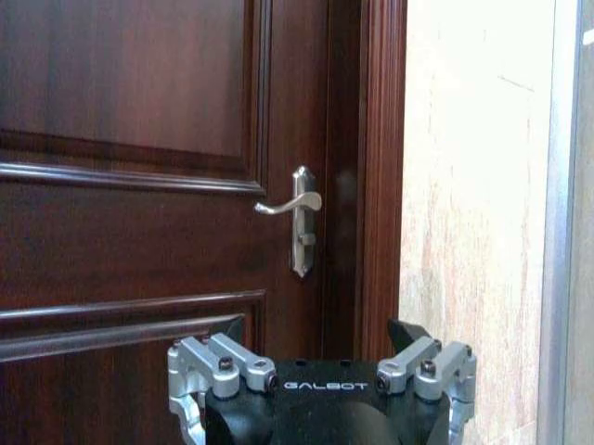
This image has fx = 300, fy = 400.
silver lever handle position in the image - column 294, row 203
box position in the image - box not visible
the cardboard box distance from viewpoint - cardboard box not found
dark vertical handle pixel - dark vertical handle not visible
